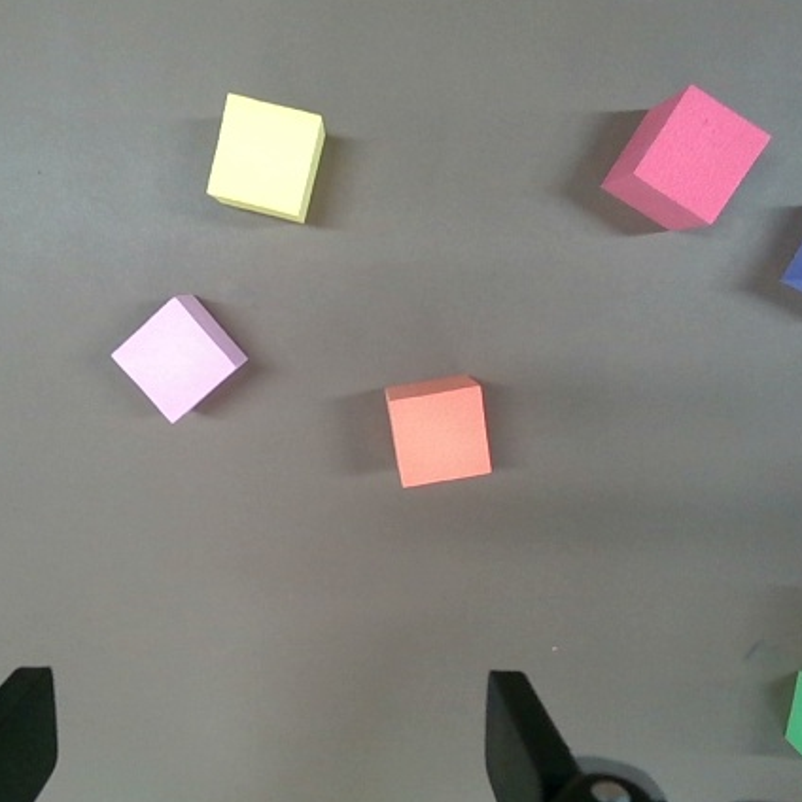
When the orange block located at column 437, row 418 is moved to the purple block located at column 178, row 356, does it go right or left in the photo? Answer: Left.
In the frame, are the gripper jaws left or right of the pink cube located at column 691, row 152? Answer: Left.
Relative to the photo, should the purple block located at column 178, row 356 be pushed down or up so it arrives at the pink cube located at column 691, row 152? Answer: Up.
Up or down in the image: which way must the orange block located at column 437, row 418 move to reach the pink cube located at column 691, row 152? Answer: Up.
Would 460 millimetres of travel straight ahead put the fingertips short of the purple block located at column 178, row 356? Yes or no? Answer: No.
